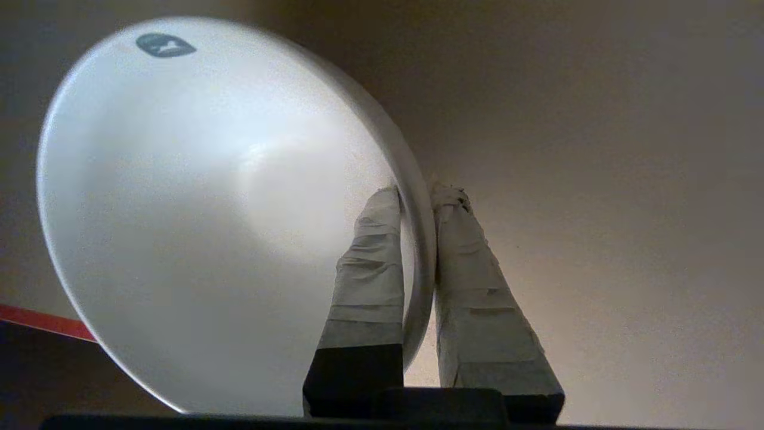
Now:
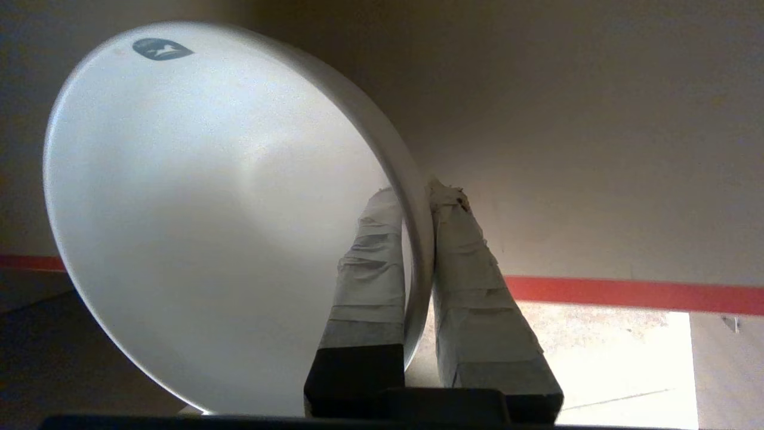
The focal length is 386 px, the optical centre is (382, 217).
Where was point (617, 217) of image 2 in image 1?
[585, 370]
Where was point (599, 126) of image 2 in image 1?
[576, 285]
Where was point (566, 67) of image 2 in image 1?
[553, 229]
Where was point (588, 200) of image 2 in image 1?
[560, 350]
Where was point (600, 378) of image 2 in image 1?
out of view
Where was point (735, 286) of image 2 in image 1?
out of view
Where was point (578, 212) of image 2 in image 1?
[551, 360]
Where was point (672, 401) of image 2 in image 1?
out of view
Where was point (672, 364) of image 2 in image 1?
out of view
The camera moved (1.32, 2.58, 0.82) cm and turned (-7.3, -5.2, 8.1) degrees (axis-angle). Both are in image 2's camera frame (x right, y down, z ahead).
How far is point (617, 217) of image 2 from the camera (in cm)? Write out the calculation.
In image 1: (585, 370)
Lens distortion: small
Corrected for the turn = (585, 370) rotated by (7.3, 5.2, -8.1) degrees = (640, 290)
Shift in y = 290 - 217 = 73 px
Pixels from centre = 290 - 217 = 73 px
Depth = (focal length · move down - pixels from centre · move ahead) / shift = (386 · 2.58 - 73 · 0.82) / 73 = (995.88 - 59.86) / 73 = 936.02 / 73 = 12.8 cm
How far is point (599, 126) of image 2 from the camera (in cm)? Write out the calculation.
In image 1: (576, 285)
Lens distortion: small
Corrected for the turn = (576, 285) rotated by (7.3, 5.2, -8.1) degrees = (624, 206)
Shift in y = 206 - 126 = 80 px
Pixels from centre = 206 - 217 = -11 px
Depth = (focal length · move down - pixels from centre · move ahead) / shift = (386 · 2.58 - (-11) · 0.82) / 80 = (995.88 - (-9.02)) / 80 = 1004.9 / 80 = 12.6 cm
